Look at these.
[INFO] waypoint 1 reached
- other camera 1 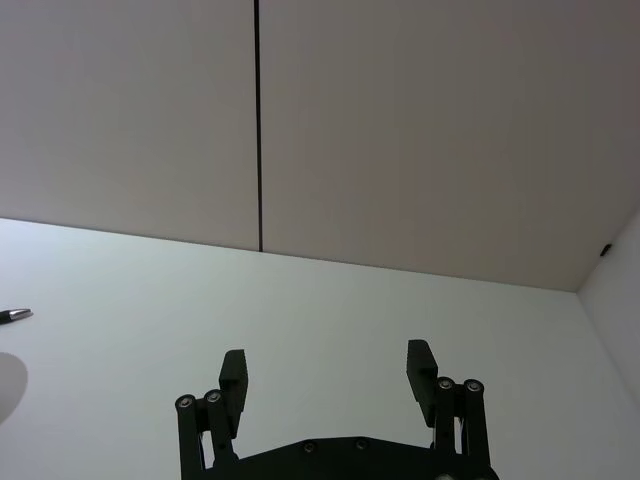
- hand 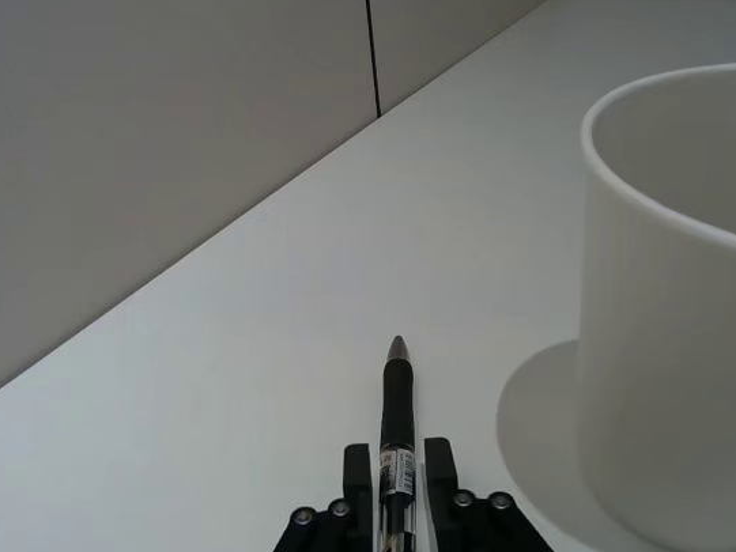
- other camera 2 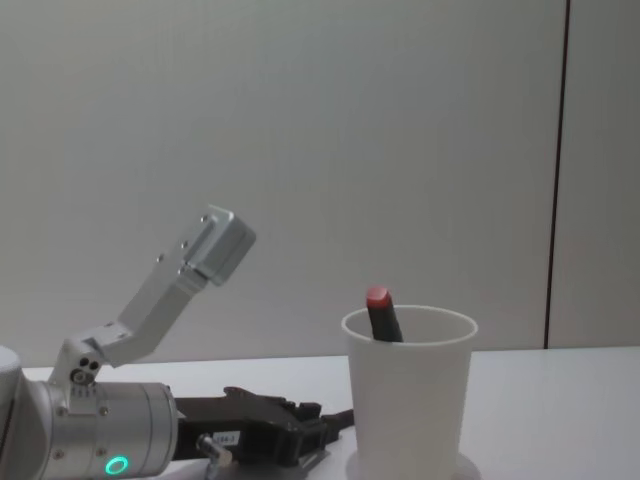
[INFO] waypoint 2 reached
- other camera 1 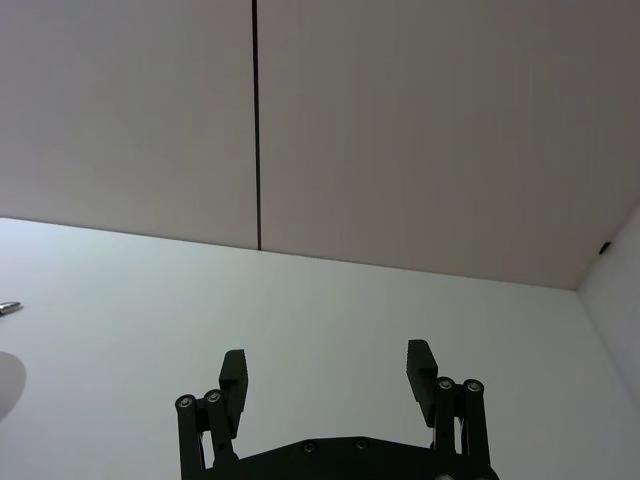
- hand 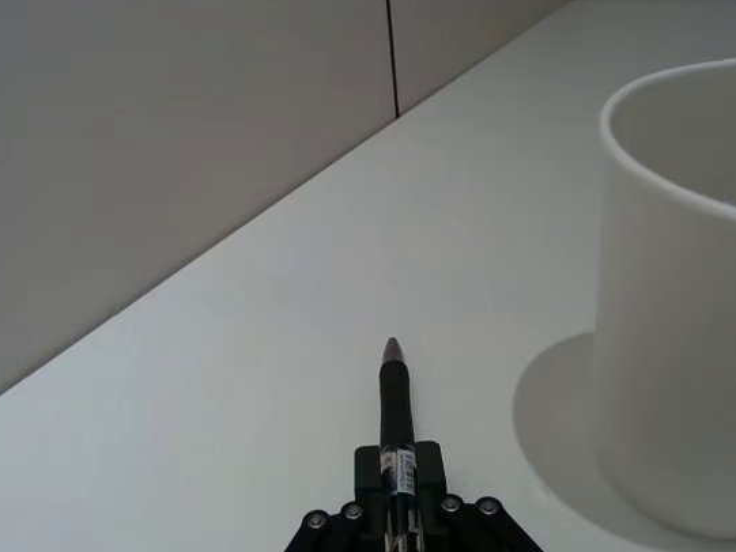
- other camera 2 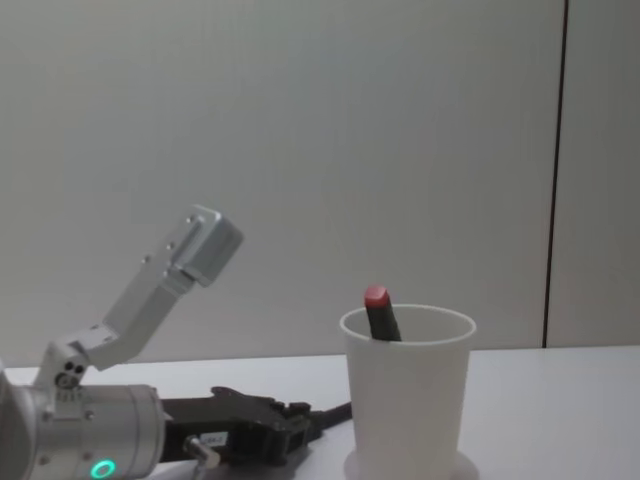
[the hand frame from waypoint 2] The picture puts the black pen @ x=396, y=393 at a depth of 19.1 cm.
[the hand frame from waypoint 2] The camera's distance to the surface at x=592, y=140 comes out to 37.2 cm.
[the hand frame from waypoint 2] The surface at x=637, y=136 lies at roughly 12.9 cm from the camera.
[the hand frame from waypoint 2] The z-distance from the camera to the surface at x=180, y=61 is 26.5 cm.
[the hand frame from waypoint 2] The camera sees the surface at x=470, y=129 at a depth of 40.6 cm.
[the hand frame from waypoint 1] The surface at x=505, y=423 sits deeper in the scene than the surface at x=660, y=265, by 10.3 cm.
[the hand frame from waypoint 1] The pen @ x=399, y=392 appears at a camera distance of 19.4 cm.
